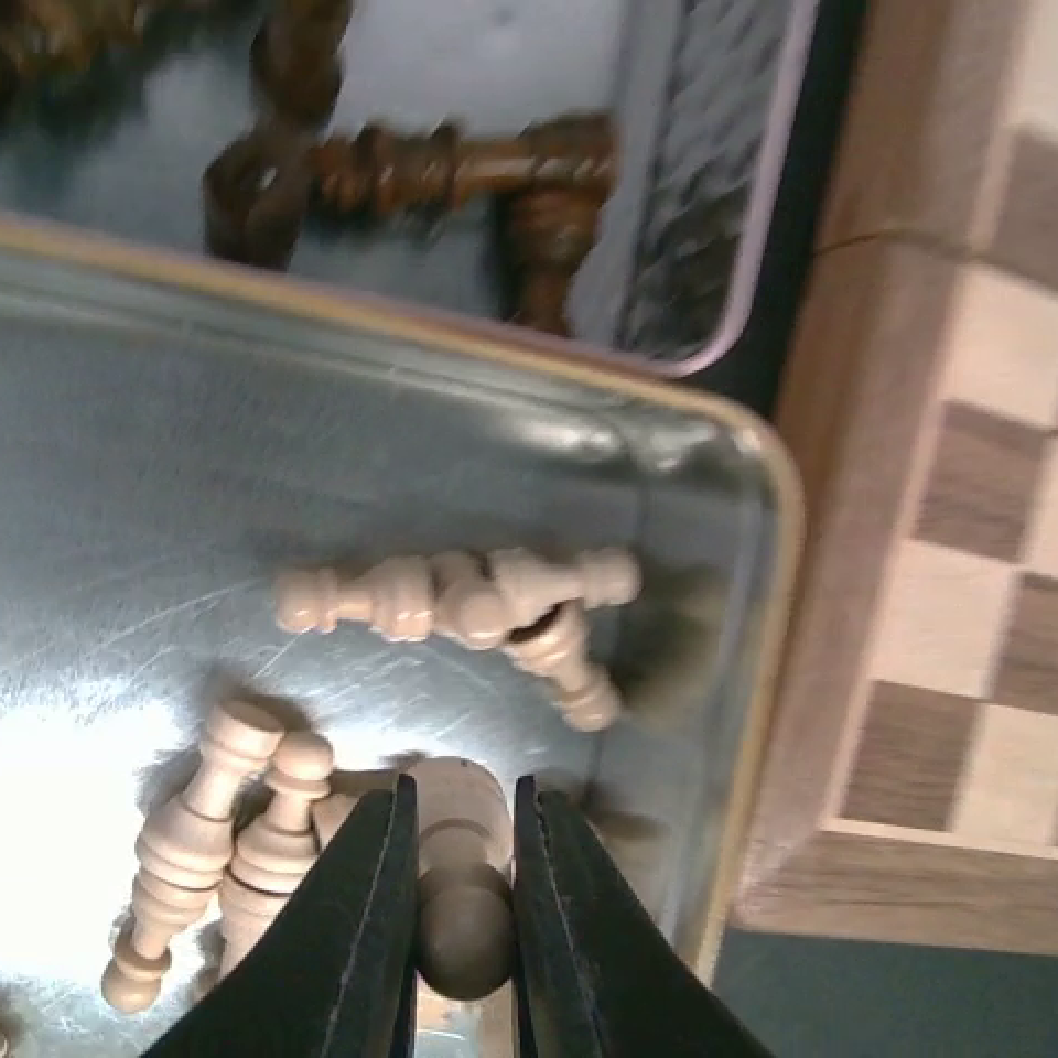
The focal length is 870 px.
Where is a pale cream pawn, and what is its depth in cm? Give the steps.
Position in the image: (184, 843)
Opposite edges: (114, 1005), (248, 703)
Size in the image = sqrt((248 - 114)**2 + (1005 - 703)**2) = 330 px
Real size ~ 6.1 cm
Depth = focal length * real size / size in the image = 870 * 6.1 / 330 = 16.1 cm
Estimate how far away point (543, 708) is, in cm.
18.2
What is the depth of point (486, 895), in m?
0.085
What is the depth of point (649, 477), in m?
0.178
